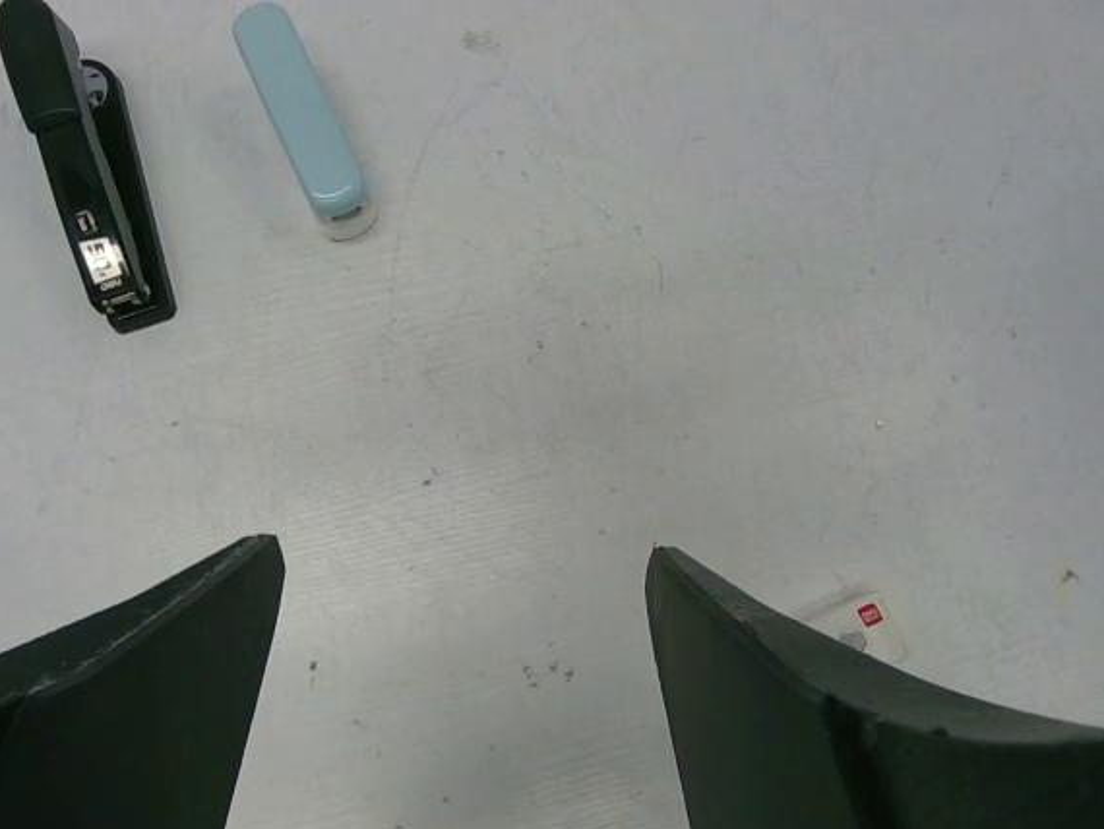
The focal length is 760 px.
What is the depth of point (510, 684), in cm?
33.7
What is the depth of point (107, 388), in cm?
36.9
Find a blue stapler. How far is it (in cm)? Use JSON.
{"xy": [303, 117], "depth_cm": 35.4}
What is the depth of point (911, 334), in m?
0.361
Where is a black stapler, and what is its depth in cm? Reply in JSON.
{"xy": [84, 175], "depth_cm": 34.4}
